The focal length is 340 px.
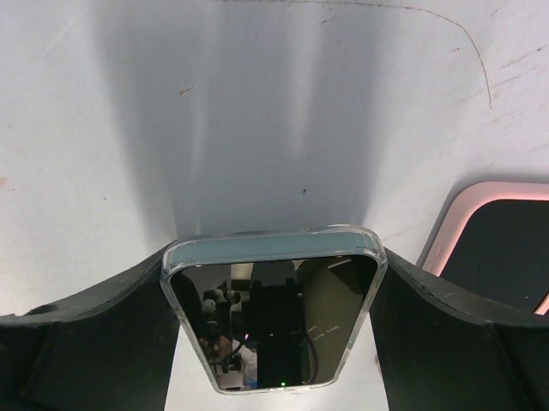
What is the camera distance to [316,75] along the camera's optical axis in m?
0.121

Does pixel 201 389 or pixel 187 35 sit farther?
pixel 201 389

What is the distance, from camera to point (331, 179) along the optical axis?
145 mm

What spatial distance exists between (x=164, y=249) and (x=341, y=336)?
88 mm

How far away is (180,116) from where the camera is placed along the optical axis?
12.4 cm

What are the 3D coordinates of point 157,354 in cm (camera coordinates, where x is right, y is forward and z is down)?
(-3.8, 10.5, 4.7)

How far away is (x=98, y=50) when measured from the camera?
11.0cm

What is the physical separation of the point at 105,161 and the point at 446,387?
0.437ft

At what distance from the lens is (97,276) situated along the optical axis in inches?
6.35

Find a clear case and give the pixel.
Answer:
(274, 325)

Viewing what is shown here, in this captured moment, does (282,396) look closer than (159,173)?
No

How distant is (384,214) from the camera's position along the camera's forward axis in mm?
157

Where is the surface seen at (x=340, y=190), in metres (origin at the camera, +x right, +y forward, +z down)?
(0.028, 0.148, -0.008)

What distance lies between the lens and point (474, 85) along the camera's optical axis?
0.421 ft

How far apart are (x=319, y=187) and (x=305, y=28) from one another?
62 mm

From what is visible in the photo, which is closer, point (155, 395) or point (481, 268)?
point (155, 395)

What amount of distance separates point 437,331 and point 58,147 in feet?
0.458

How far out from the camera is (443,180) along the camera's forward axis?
5.91 inches
